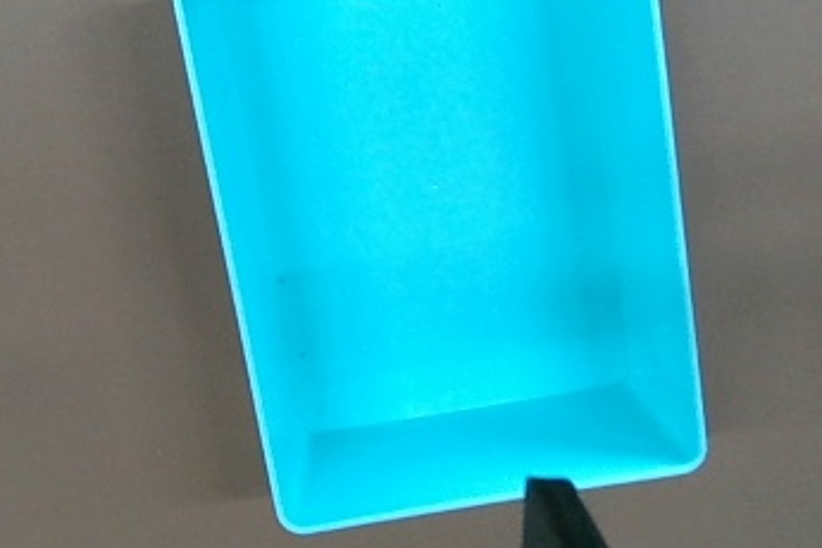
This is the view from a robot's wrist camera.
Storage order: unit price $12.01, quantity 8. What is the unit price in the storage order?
$12.01

Quick one: lateral offset from the jaws to the turquoise bin at <673, 184>? Roughly is fine.
Right by 19 centimetres.

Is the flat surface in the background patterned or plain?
It is plain, with no obvious pattern.

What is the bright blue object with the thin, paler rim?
It is an open rectangular bin or tray.

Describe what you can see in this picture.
An empty, bright blue rectangular container sits on a plain grey-brown surface, with a dark gripper tip showing at the bottom edge.

